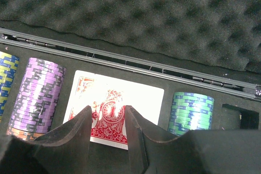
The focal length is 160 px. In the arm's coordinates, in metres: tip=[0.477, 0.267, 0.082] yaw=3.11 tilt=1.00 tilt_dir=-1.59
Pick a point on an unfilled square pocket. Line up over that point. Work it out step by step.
Unfilled square pocket: at (241, 116)
Where the gripper would land: (102, 107)
Offset right in the image ≈ 0.159 m
Offset up in the image ≈ -0.011 m
Image right, in the arm's axes = (cos(yaw), sin(yaw)) = (cos(3.11), sin(3.11)) = (-1.000, 0.032)
Image up, in the arm's axes = (-sin(yaw), cos(yaw)) = (-0.032, -1.000)
Move = offset right · image right + offset up · image up = 0.159 · (-1.000, 0.032) + (-0.011) · (-0.032, -1.000) = (-0.159, 0.016) m
Goal = tip + move = (0.477, 0.267) + (-0.159, 0.016) = (0.318, 0.283) m
Length of the move = √((-0.159)² + 0.016²) = 0.160 m
Lined up to begin with (within 0.02 m)? 0.160 ≥ 0.02, so no
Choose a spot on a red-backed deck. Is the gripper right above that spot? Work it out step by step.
Red-backed deck: at (137, 97)
Where the gripper would land: (102, 107)
Offset right in the image ≈ 0.035 m
Offset up in the image ≈ 0.009 m
Image right, in the arm's axes = (cos(yaw), sin(yaw)) = (cos(3.11), sin(3.11)) = (-1.000, 0.032)
Image up, in the arm's axes = (-sin(yaw), cos(yaw)) = (-0.032, -1.000)
Move = offset right · image right + offset up · image up = 0.035 · (-1.000, 0.032) + 0.009 · (-0.032, -1.000) = (-0.035, -0.008) m
Goal = tip + move = (0.477, 0.267) + (-0.035, -0.008) = (0.442, 0.259) m
Length of the move = √((-0.035)² + (-0.008)²) = 0.036 m
Lined up (within 0.02 m)? 0.036 ≥ 0.02, so no
